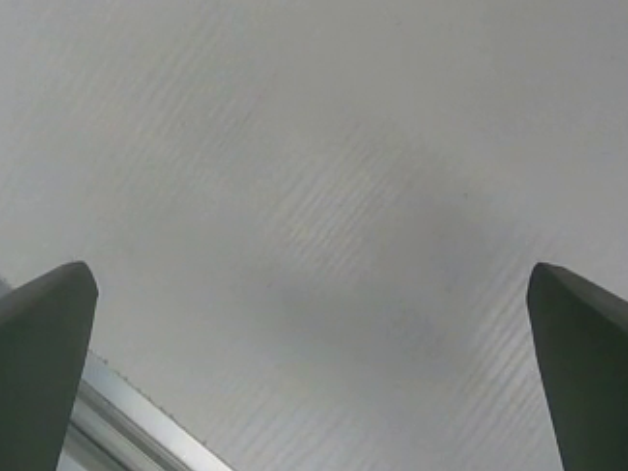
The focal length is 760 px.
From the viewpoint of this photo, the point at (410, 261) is 312 mm away.
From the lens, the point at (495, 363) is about 308 mm away.
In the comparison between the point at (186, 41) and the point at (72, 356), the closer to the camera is the point at (72, 356).
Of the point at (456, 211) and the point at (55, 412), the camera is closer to the point at (55, 412).
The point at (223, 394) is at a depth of 321 mm.
